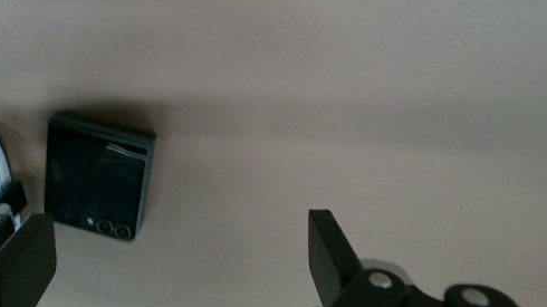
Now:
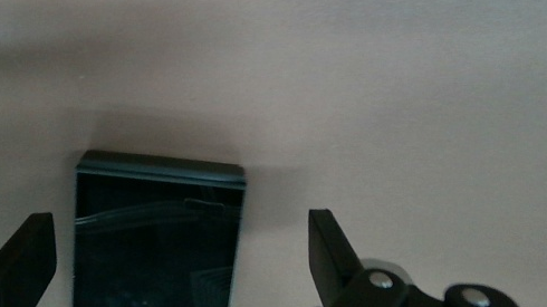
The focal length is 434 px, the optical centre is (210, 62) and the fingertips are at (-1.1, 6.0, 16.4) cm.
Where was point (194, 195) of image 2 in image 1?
[120, 148]
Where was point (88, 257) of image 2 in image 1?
[53, 175]
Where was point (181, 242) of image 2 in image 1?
[109, 175]
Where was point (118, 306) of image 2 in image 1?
[71, 208]
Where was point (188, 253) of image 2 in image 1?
[113, 182]
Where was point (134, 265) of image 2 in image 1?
[80, 184]
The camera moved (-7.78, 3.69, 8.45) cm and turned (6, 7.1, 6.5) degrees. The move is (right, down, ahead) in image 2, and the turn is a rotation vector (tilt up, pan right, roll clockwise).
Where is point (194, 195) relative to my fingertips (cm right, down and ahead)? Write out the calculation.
In image 1: (120, 148)
Lens distortion: small
Corrected for the turn = (120, 148) rotated by (-6, -7.1, -6.5) degrees = (73, 214)
Disparity in x = 73 - 194 = -121 px
Pixels from centre = 73 - 210 = -137 px
Depth = (focal length · move right - pixels from centre · move ahead) / disparity = (434 · (-7.78) - (-137) · 8.45) / (-121) = (-3376.52 - (-1157.65)) / (-121) = -2218.87 / (-121) = 18.3 cm
Right of the camera = (x - centre x) · depth / focal length = (194 - 210) · 18.3 / 434 = -0.7 cm
Down from the camera = (y - centre y) · depth / focal length = (195 - 62) · 18.3 / 434 = 5.6 cm
From the fingertips = (right, down, depth) - fingertips = (-0.7, 5.6, 18.3) - (-1.1, 6.0, 16.4) = (0.4, -0.4, 1.9) cm
Would closing now pinch that exact spot? no
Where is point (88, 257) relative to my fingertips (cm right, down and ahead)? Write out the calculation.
In image 1: (53, 175)
Lens distortion: small
Corrected for the turn = (53, 175) rotated by (-6, -7.1, -6.5) degrees = (0, 255)
Disparity in x = 0 - 88 = -88 px
Pixels from centre = 0 - 210 = -210 px
Depth = (focal length · move right - pixels from centre · move ahead) / disparity = (434 · (-7.78) - (-210) · 8.45) / (-88) = (-3376.52 - (-1774.5)) / (-88) = -1602.02 / (-88) = 18.2 cm
Right of the camera = (x - centre x) · depth / focal length = (88 - 210) · 18.2 / 434 = -5.1 cm
Down from the camera = (y - centre y) · depth / focal length = (257 - 62) · 18.2 / 434 = 8.2 cm
From the fingertips = (right, down, depth) - fingertips = (-5.1, 8.2, 18.2) - (-1.1, 6.0, 16.4) = (-4.0, 2.2, 1.8) cm
Would closing now pinch that exact spot? no
